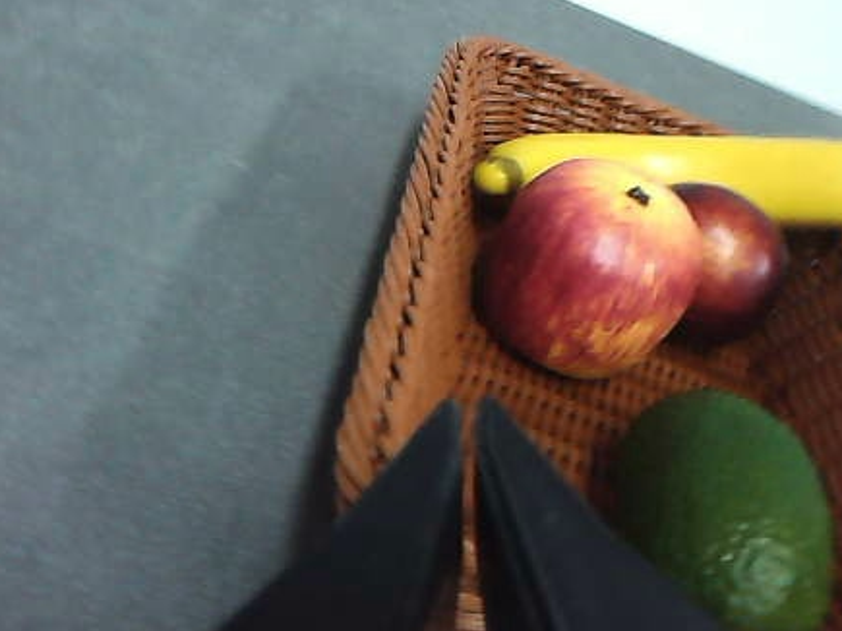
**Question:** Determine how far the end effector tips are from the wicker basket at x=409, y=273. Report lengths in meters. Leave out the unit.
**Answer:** 0.119

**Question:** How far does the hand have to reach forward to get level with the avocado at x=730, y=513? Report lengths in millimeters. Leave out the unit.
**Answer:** 75

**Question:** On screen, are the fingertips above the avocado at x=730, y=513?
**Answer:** yes

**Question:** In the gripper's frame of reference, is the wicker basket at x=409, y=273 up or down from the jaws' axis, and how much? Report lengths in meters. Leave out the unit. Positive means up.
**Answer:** -0.028

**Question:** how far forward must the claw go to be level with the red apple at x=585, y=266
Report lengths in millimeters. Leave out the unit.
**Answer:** 148

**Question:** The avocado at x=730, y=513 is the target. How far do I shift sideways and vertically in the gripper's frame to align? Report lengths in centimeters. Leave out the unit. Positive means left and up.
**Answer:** -6.4, -7.7

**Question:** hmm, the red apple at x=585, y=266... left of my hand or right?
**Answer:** right

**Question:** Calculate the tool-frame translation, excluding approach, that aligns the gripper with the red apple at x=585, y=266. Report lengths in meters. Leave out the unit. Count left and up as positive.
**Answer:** -0.036, -0.041

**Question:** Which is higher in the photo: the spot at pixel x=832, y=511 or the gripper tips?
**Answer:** the gripper tips

